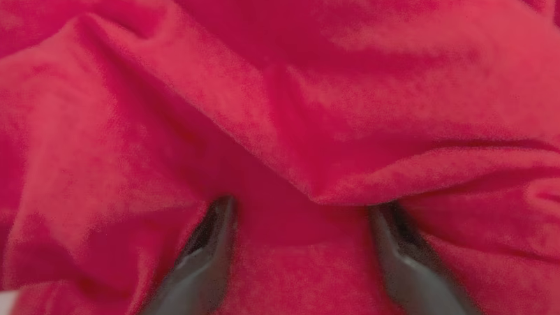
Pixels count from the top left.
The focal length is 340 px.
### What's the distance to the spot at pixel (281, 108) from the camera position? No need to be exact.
I'd estimate 9 centimeters.

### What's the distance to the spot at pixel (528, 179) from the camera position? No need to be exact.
I'd estimate 7 centimeters.

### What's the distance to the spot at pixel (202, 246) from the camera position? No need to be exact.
I'd estimate 8 centimeters.

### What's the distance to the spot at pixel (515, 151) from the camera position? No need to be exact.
I'd estimate 7 centimeters.

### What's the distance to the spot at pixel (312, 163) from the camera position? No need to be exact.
I'd estimate 8 centimeters.

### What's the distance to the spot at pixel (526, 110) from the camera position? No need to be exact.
I'd estimate 7 centimeters.

